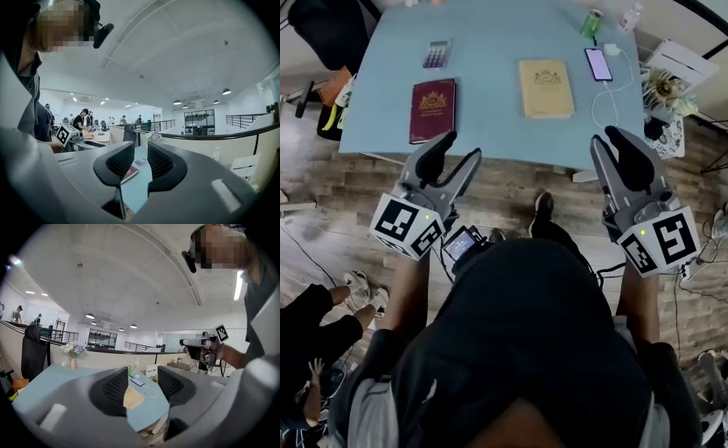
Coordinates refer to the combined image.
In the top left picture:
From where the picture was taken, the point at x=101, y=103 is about 5223 mm away.
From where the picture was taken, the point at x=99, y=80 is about 2303 mm away.
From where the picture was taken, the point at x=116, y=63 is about 2353 mm away.
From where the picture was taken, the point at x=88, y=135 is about 1513 mm away.
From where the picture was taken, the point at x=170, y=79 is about 3459 mm away.
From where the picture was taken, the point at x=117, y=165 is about 62 mm away.
